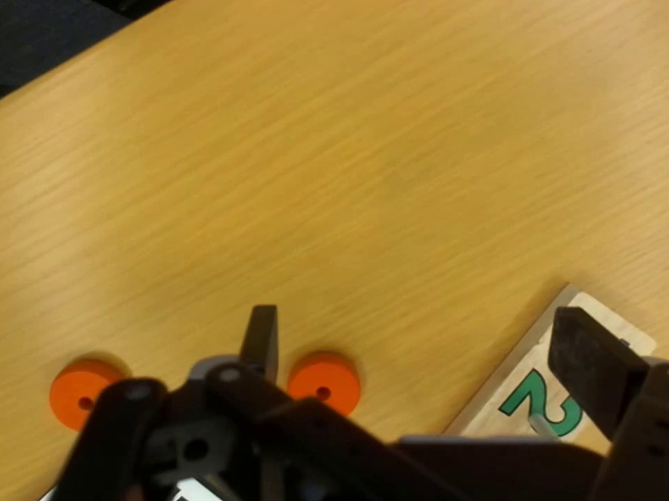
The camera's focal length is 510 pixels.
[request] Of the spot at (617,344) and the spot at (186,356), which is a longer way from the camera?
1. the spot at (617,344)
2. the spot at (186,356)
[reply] 2
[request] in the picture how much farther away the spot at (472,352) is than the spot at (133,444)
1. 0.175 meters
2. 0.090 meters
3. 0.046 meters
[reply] 1
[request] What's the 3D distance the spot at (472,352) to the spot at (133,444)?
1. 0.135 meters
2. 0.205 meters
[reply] 2
